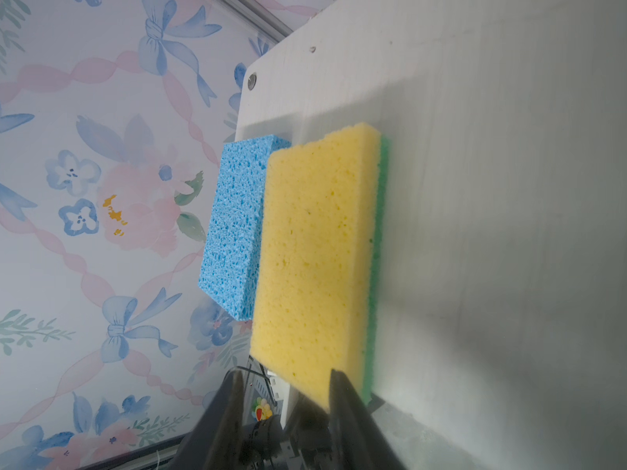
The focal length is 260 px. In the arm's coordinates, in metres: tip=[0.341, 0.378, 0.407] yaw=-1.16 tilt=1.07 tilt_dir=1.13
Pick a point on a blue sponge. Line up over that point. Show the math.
Blue sponge: at (228, 279)
Going straight down, the gripper lands at: (360, 369)
Gap right in the image ≈ -0.104 m
Gap up in the image ≈ 0.044 m
Image right, in the arm's axes = (cos(yaw), sin(yaw)) = (cos(-1.16), sin(-1.16)) = (0.399, -0.917)
Image up, in the arm's axes = (-sin(yaw), cos(yaw)) = (0.917, 0.399)
Move = gap right * image right + gap up * image up = -0.104 * (0.399, -0.917) + 0.044 * (0.917, 0.399) = (-0.001, 0.113) m
New position = tip + move = (0.341, 0.378) + (-0.001, 0.113) = (0.340, 0.491) m
Distance to move = sqrt((-0.001)^2 + 0.113^2) = 0.113 m
Lined up before the move (within 0.02 m)? 0.113 >= 0.02, so no
